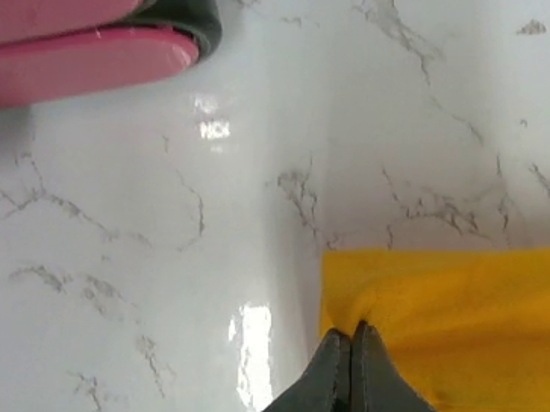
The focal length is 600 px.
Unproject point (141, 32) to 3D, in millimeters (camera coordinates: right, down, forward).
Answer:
(-38, -50, 184)

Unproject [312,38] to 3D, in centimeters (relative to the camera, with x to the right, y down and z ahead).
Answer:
(1.5, -6.4, 23.7)

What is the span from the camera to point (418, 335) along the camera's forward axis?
180 mm

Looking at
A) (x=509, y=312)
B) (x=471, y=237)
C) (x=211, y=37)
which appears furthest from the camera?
(x=471, y=237)

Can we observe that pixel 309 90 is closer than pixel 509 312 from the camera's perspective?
No

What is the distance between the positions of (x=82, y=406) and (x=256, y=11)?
0.549 ft

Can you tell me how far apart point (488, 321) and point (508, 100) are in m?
0.097

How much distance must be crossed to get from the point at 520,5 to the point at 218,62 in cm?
12.1

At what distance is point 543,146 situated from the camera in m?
0.228

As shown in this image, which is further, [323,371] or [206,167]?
[206,167]

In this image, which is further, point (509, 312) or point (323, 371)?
point (509, 312)

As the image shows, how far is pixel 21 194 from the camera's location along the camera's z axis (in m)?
0.242

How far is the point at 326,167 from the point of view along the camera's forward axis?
0.768 feet

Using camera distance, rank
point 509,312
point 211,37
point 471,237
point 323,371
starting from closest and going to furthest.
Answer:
point 323,371 → point 509,312 → point 211,37 → point 471,237

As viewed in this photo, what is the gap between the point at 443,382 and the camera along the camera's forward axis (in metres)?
0.182

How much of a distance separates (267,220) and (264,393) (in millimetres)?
68

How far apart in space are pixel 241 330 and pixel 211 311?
0.014 meters

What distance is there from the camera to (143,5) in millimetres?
168

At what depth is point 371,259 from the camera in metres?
0.185

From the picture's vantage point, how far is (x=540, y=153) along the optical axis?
228mm

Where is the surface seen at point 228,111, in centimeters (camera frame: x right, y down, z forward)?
(-1.7, -3.6, 23.8)

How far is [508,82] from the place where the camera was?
23.1cm
